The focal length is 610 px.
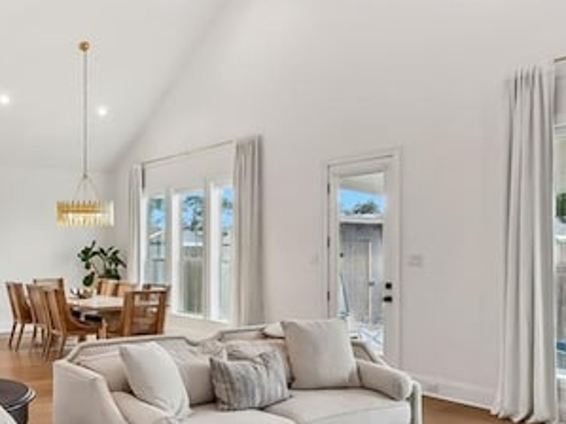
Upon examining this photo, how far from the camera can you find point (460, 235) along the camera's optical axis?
5.65 metres

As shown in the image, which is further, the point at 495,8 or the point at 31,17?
the point at 31,17

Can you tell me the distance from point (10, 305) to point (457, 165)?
20.1ft

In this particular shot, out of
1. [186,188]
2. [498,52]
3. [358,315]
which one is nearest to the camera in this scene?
[498,52]

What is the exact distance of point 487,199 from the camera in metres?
5.50

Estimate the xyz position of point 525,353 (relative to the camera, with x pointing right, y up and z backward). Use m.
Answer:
(1.80, -1.09, -5.10)

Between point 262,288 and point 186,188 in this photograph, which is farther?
point 186,188

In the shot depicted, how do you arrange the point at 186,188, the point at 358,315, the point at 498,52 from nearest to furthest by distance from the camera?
1. the point at 498,52
2. the point at 358,315
3. the point at 186,188

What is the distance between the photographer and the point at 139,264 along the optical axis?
9.44 meters

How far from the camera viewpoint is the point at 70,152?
9.27m

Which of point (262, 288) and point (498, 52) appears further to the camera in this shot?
point (262, 288)

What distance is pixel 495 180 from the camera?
5.46 m

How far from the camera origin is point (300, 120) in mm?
7000

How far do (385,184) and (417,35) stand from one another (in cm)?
138

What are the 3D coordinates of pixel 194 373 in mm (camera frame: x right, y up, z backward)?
(-494, -893, -3299)

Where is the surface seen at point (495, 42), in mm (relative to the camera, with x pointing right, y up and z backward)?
(1665, 1369, -5504)

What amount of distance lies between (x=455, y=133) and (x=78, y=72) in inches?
186

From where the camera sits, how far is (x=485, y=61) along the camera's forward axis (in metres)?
5.56

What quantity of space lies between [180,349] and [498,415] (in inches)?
115

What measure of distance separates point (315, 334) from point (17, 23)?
5.15 m

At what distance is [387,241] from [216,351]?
2.99 metres

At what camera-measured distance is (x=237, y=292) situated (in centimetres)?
756

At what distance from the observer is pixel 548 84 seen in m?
5.16
